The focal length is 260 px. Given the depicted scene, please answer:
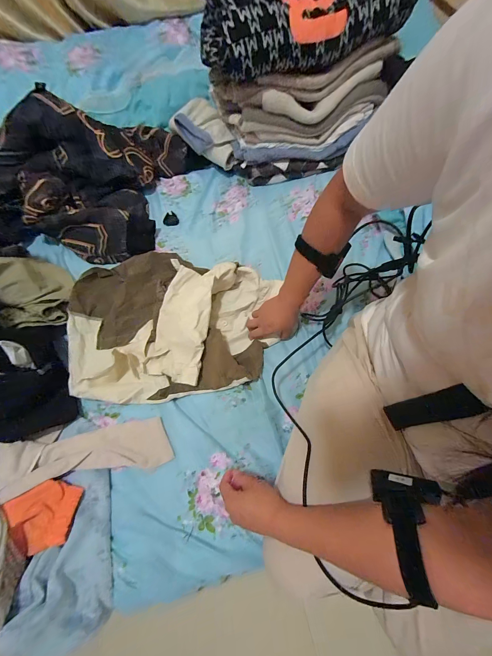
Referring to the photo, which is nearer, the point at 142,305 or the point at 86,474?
the point at 86,474

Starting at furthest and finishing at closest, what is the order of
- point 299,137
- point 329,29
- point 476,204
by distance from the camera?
1. point 299,137
2. point 329,29
3. point 476,204

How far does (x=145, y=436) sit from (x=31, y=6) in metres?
1.162

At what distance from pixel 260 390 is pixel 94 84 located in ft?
2.897

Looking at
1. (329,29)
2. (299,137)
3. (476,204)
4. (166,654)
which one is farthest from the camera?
(299,137)

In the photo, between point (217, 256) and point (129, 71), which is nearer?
point (217, 256)

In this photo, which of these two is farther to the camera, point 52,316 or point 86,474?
point 52,316

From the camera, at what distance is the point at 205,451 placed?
488 mm

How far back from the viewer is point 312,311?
601 mm

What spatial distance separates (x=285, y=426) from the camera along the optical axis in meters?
0.495

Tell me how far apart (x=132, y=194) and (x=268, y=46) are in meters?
0.430

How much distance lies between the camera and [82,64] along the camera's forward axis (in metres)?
0.750

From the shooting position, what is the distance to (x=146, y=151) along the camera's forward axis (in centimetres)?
76.6

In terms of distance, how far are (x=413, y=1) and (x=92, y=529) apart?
119.5 cm

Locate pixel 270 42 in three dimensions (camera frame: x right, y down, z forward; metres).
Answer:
(0.050, -0.537, 0.543)

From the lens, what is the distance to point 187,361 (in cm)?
54.5

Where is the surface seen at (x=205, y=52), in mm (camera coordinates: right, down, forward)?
(-82, -563, 594)

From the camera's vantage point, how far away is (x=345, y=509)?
287 millimetres

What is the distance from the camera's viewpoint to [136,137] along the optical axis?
75.9cm

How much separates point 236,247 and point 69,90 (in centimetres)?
57.0

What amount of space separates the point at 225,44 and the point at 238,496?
2.581 ft

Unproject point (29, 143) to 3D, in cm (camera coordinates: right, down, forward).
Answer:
(-48.3, -40.6, 64.4)

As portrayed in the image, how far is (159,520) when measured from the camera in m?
0.433
